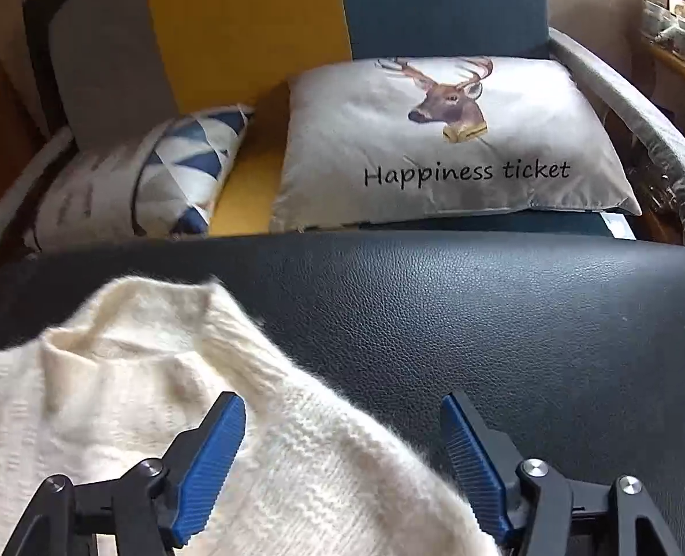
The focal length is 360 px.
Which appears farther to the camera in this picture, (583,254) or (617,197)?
(617,197)

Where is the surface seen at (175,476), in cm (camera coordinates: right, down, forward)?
(-4.0, 4.7, 6.8)

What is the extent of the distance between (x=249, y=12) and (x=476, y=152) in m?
0.474

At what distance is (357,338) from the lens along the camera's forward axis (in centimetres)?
17.2

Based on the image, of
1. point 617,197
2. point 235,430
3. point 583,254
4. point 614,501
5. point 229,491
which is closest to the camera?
point 614,501

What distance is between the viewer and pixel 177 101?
0.627 m

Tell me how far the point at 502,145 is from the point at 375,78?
0.203 metres

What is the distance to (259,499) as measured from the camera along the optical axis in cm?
12.3

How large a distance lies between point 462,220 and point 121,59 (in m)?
0.769

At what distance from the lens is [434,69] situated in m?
0.445

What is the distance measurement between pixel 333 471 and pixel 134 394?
106 millimetres

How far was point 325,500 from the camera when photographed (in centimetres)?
12.0

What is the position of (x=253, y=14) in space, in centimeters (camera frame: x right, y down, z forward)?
(-16.0, -48.0, 49.9)

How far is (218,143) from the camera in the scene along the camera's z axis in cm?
55.3

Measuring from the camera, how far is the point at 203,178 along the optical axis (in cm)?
50.7

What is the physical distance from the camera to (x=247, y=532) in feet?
0.374

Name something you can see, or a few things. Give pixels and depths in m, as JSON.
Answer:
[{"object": "deer pillow", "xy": [454, 139], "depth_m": 0.410}]

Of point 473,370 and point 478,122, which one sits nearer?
point 473,370
